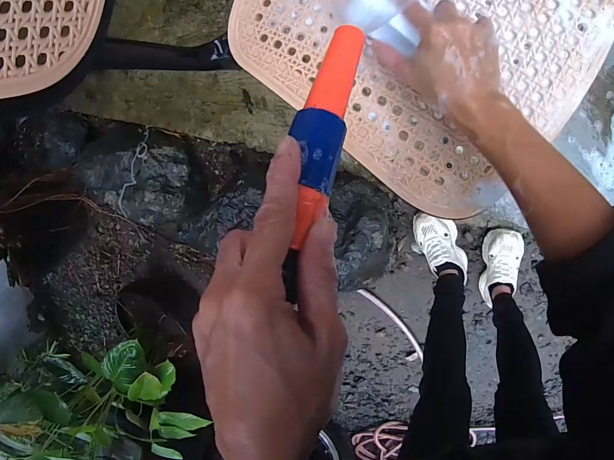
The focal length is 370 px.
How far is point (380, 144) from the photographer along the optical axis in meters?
0.349

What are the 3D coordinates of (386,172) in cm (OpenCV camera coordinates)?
(7.8, -5.7, 35.4)

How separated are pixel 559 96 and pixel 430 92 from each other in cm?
14.5

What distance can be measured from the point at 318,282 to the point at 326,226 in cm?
2.8

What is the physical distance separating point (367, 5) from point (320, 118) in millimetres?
180

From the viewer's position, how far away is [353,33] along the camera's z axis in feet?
0.661

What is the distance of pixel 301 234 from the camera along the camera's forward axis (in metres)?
0.171

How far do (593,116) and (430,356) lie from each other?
2.111ft

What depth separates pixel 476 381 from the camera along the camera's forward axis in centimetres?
112.5

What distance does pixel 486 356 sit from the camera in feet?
3.500

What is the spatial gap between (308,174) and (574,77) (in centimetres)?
29.3

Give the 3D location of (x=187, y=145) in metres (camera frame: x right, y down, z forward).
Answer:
(-0.347, -0.237, 0.986)

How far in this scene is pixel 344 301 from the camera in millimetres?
1144

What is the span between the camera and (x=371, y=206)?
0.790m

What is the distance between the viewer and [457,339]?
2.329ft

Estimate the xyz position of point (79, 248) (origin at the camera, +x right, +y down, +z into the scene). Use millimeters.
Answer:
(-1081, 93, 1479)

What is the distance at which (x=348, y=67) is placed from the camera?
0.199 m
